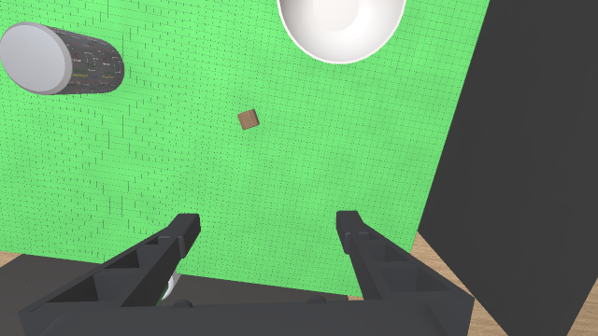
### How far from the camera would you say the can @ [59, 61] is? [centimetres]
about 30.3 centimetres

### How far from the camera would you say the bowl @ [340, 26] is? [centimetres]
about 39.8 centimetres

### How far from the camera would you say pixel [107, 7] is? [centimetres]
about 38.7 centimetres

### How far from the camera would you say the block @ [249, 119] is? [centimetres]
about 41.0 centimetres

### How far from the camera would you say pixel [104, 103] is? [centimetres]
about 42.1 centimetres

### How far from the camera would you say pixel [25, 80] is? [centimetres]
about 30.7 centimetres

